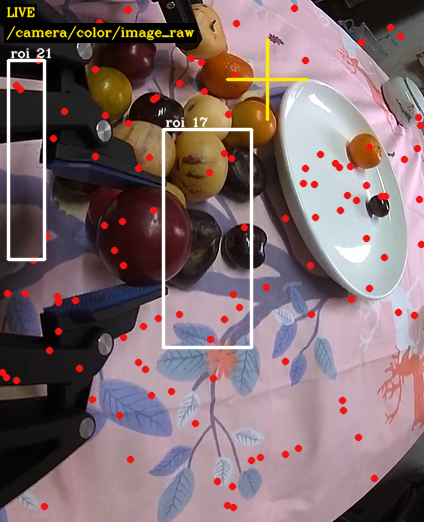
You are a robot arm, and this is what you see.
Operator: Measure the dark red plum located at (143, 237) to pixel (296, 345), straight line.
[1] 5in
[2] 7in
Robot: [2] 7in
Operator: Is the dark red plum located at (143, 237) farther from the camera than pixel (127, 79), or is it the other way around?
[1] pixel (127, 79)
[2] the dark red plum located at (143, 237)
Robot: [1] pixel (127, 79)
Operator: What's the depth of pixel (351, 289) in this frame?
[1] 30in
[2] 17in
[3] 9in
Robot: [3] 9in
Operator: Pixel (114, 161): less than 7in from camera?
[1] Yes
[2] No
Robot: [1] Yes
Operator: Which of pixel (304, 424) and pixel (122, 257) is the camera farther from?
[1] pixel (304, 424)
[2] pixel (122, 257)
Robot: [1] pixel (304, 424)
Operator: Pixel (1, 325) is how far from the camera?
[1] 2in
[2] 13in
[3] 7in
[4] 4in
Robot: [4] 4in
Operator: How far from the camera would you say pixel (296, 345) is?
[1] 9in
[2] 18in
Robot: [1] 9in
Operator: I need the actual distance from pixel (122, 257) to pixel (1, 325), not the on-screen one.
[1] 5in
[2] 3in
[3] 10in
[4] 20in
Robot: [2] 3in
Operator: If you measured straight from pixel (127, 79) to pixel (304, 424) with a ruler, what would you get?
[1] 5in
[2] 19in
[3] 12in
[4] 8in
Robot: [3] 12in
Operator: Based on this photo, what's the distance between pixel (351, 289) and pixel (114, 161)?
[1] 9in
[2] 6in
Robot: [1] 9in
